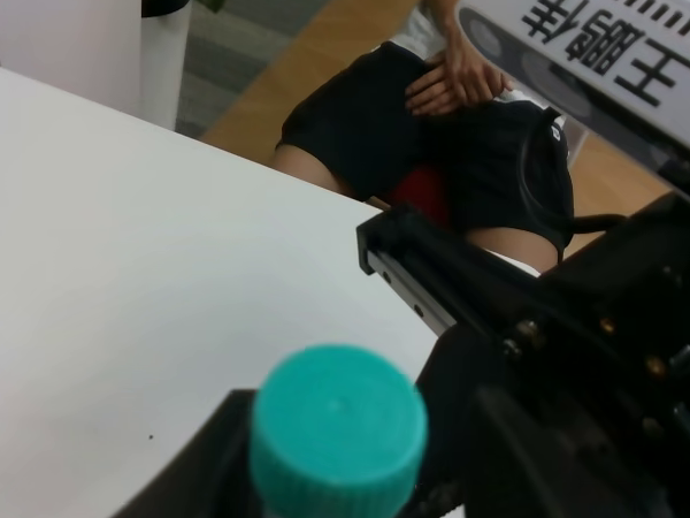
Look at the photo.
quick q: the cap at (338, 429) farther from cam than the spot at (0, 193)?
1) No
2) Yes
1
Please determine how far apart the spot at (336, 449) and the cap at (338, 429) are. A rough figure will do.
3 millimeters
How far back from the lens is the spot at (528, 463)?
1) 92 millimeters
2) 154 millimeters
1
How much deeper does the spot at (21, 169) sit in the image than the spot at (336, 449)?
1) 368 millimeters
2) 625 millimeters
1
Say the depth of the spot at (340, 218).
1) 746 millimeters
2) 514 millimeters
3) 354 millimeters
2
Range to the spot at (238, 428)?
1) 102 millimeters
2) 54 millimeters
1
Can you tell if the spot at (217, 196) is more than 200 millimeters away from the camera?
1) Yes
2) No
1
